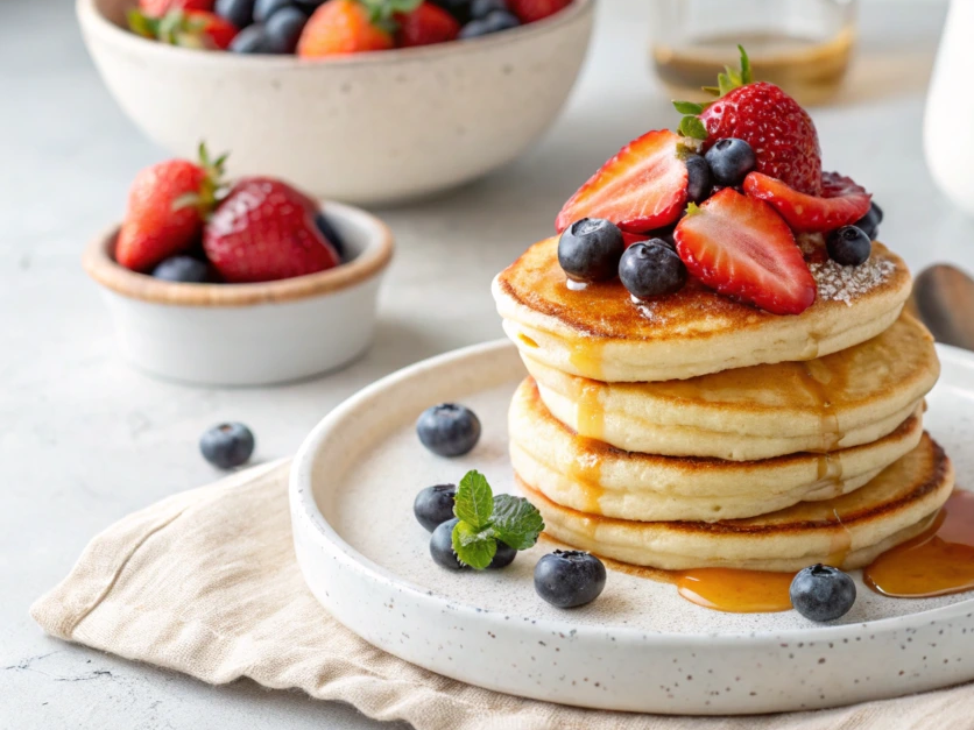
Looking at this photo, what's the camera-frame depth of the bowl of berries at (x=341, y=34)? Approximately 85.2 cm
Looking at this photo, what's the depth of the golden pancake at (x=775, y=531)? Approximately 61.6 cm
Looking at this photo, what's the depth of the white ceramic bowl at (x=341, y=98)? Approximately 84.6 cm
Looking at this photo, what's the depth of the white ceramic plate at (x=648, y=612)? Approximately 60.4 cm
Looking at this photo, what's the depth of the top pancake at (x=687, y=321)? Approximately 60.9 cm
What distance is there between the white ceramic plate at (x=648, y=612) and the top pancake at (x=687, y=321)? Approximately 7.4 cm
